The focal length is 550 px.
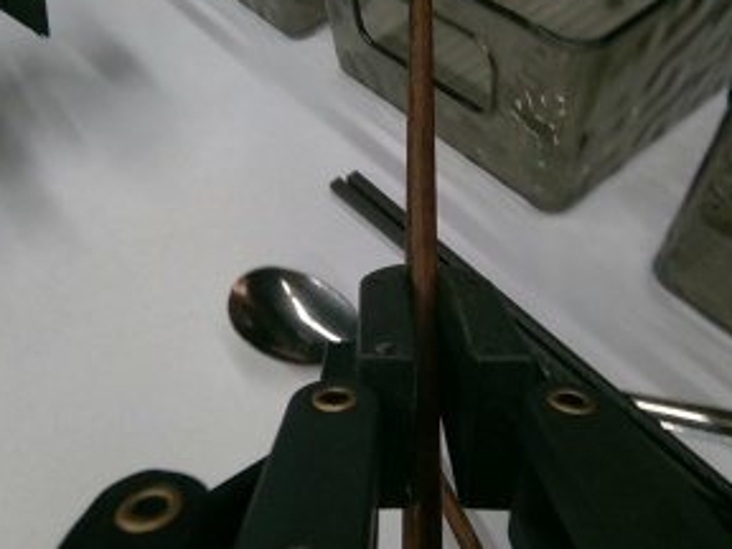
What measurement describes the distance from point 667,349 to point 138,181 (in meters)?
0.240

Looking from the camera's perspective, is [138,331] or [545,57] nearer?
[545,57]

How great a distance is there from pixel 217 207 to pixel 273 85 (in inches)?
3.35

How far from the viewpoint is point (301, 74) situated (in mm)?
296

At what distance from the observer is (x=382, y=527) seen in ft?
0.544

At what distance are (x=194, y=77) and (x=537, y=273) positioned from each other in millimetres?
224

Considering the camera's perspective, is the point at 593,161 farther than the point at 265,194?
No

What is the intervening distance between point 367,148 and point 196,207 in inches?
3.27

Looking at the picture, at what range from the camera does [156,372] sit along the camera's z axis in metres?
0.209

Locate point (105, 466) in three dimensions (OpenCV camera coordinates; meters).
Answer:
(-0.091, 0.067, 0.192)

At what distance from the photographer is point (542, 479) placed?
0.062 m

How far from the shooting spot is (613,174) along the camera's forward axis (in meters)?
0.223

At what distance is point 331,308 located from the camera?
0.661 feet

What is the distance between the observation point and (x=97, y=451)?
7.69 inches

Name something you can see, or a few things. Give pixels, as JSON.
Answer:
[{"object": "chopstick", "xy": [418, 118]}]

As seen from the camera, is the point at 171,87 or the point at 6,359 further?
the point at 171,87

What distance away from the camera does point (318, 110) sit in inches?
10.93

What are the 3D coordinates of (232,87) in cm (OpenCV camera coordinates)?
(-7.3, -10.2, 30.1)
